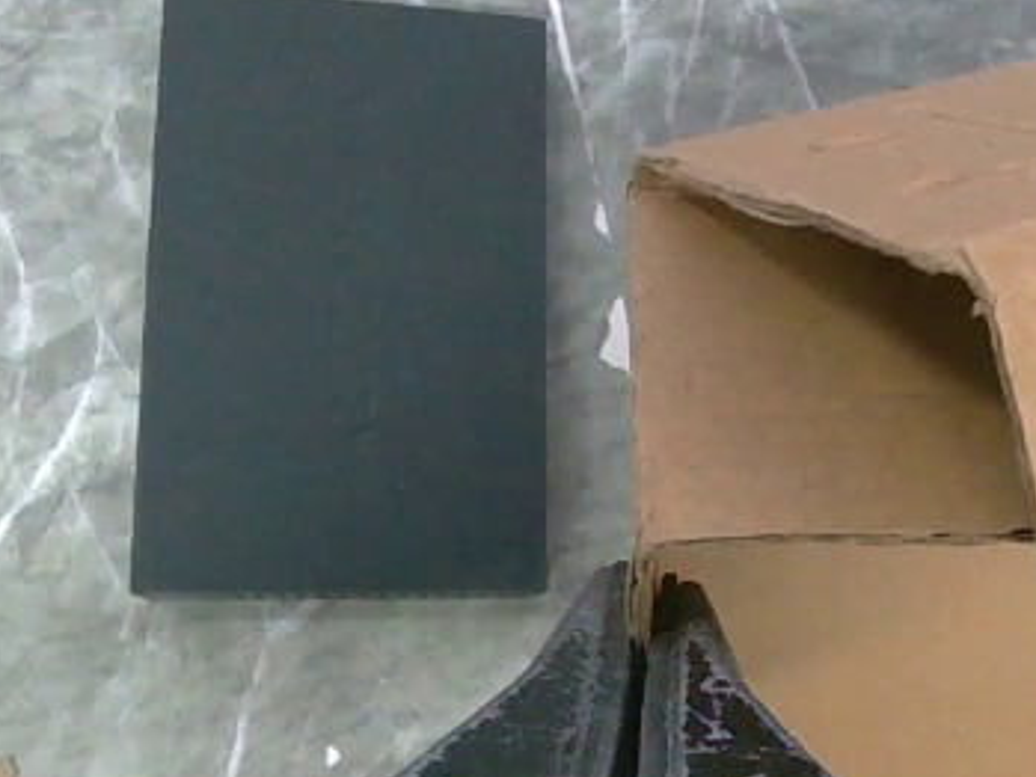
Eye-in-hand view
Q: On which side should I place a label so it sits over the black rectangle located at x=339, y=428, right or left?
A: Left.
Q: If this photo were flipped left to right, which half would the black rectangle appear in, left or right?
A: Right.
